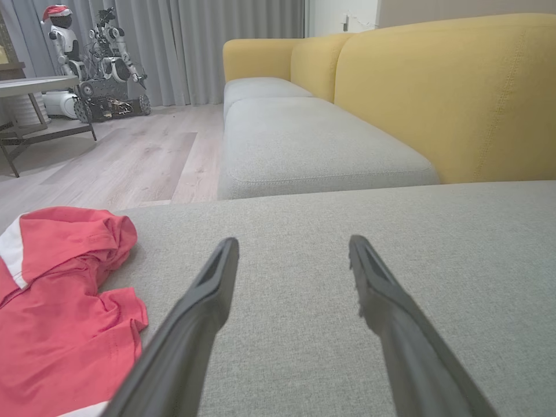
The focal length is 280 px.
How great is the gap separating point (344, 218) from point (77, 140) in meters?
2.530

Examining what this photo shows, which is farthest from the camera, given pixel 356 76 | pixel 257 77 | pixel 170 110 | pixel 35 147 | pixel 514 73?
pixel 170 110

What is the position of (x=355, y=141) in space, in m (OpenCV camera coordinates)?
(0.216, -0.185, 0.782)

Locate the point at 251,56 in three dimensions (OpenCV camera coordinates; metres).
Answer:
(-0.239, -1.405, 2.669)

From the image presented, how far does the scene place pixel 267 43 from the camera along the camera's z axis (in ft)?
8.690

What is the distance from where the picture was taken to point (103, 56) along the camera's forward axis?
2.865 m

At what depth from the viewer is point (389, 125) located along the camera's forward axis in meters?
1.012

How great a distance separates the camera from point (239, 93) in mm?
1848

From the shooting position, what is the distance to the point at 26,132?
2489 mm

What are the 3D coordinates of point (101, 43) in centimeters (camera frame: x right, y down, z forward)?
(-171.4, -160.6, 282.8)

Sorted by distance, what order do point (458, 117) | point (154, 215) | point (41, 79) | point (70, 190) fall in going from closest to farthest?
point (154, 215) → point (458, 117) → point (70, 190) → point (41, 79)

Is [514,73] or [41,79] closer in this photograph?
[514,73]

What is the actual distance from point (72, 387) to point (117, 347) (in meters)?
0.038

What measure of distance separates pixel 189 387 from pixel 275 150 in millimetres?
708

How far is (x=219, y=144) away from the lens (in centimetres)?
206.3

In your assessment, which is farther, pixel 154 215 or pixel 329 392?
pixel 154 215

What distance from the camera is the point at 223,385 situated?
20.9 centimetres

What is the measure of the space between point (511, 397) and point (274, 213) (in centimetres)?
33.2

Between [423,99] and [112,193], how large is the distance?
137.8 centimetres

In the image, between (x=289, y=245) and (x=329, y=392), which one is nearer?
(x=329, y=392)

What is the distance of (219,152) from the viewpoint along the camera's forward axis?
1.898 meters

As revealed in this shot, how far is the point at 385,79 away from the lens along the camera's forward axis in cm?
103.3

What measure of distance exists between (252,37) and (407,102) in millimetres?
3025
